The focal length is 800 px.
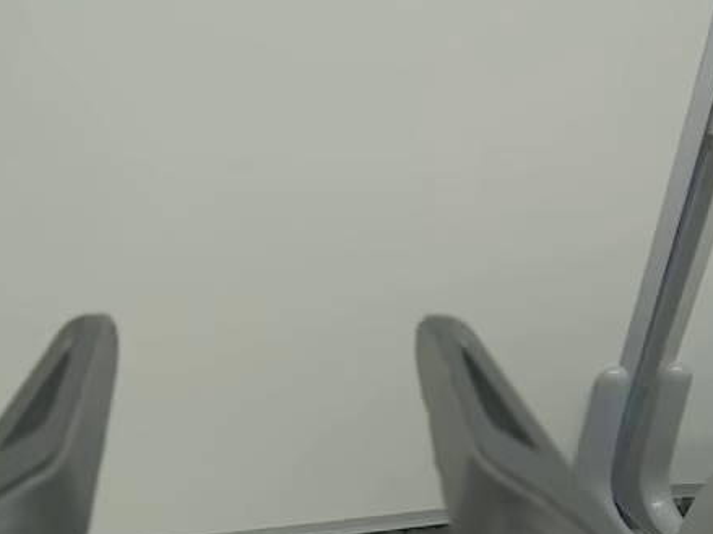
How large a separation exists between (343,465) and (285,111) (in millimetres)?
359

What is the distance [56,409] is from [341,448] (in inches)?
28.04

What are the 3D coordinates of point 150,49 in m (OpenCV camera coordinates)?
(-0.153, -0.163, 0.584)

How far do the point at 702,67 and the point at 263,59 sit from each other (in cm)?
41.1

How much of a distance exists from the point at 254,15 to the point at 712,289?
0.561 m

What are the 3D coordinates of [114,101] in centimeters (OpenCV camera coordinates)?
(-18.2, -12.6, 58.8)

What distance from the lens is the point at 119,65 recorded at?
1.903 ft

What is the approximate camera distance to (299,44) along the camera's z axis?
0.619 meters

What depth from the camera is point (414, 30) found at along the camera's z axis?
25.44 inches

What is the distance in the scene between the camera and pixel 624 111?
0.740m

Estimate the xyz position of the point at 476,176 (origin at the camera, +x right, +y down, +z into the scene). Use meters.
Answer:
(0.107, -0.080, 0.714)

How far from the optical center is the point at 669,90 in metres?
0.747

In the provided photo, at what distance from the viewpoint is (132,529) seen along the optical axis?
73.3cm

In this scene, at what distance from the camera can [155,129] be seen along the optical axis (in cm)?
60.6

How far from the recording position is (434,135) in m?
0.686

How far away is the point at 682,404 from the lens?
896 mm

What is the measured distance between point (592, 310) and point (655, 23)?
0.910 feet
